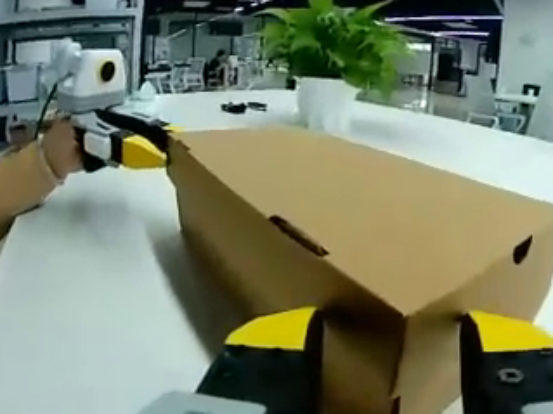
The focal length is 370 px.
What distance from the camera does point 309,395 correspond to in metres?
0.08

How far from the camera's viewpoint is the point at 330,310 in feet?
0.41

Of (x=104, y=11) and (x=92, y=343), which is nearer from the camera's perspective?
(x=92, y=343)

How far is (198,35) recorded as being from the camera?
539.9cm

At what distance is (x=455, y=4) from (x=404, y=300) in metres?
5.56

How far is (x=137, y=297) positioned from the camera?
0.857 ft

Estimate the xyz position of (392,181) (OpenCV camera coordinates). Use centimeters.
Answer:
(6.7, -1.5, 20.4)

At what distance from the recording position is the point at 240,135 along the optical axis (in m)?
0.32

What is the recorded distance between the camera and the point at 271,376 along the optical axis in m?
0.08

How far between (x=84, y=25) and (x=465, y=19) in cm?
482.9

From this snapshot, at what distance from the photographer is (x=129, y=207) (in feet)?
1.37

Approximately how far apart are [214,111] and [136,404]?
1.08 meters

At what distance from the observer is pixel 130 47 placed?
212.1 centimetres

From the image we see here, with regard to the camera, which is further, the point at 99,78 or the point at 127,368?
the point at 99,78

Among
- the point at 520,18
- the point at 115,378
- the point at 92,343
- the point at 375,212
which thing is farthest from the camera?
the point at 520,18

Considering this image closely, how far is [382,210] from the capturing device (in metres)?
0.16

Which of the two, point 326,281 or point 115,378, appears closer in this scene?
point 326,281

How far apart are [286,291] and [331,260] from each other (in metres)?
0.04

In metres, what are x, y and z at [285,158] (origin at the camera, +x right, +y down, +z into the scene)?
(0.006, -0.033, 0.248)

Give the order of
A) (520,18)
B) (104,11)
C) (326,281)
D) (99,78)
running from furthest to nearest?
(520,18) > (104,11) > (99,78) > (326,281)

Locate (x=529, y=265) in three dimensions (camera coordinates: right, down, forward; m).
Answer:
(0.112, 0.031, 0.135)

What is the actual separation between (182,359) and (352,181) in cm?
15.0

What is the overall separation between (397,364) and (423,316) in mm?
19
